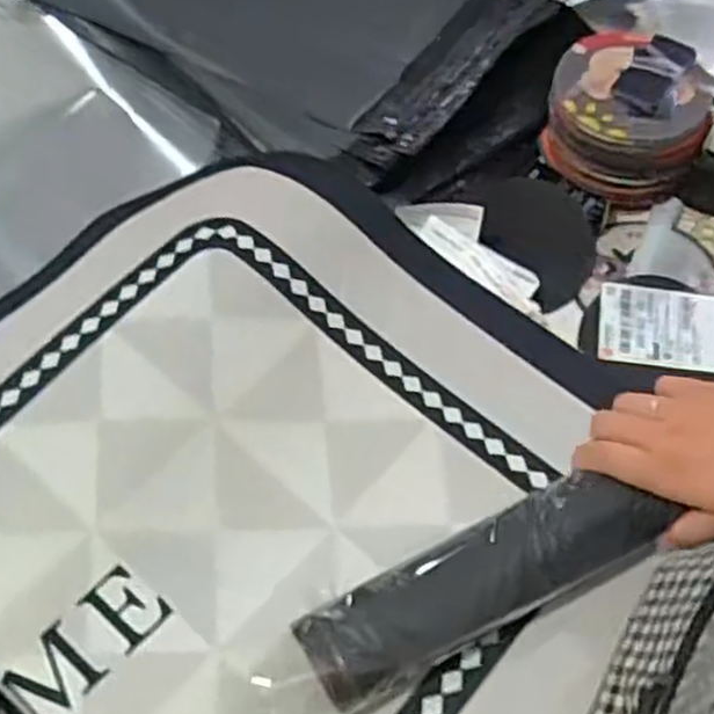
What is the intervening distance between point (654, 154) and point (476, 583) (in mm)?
446

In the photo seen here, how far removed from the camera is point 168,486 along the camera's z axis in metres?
0.612

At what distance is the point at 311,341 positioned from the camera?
666 millimetres

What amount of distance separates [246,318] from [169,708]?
27.8cm

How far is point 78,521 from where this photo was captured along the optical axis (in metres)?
0.596

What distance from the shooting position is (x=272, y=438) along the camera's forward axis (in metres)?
0.631

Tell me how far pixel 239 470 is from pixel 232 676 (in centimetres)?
13.8

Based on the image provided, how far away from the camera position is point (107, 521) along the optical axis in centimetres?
59.7

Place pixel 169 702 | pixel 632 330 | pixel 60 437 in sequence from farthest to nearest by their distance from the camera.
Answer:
1. pixel 632 330
2. pixel 60 437
3. pixel 169 702

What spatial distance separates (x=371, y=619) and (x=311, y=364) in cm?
20.6

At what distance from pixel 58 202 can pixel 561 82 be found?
1.600 ft

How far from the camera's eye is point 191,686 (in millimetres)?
545

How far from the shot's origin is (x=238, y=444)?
622 millimetres

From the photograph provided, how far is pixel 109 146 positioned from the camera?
88.1 cm

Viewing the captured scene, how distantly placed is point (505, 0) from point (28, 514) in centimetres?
70.3

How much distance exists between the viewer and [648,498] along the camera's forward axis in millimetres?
548

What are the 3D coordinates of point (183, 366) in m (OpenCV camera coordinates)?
(-0.127, 0.007, 0.643)

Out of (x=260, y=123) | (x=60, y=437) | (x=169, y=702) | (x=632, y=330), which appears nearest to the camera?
(x=169, y=702)

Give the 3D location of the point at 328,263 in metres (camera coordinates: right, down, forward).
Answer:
(-0.023, -0.076, 0.710)

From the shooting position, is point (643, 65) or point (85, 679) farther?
point (643, 65)

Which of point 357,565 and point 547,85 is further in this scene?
point 547,85

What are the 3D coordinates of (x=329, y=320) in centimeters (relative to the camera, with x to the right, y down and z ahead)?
(-2.1, -2.8, 67.9)
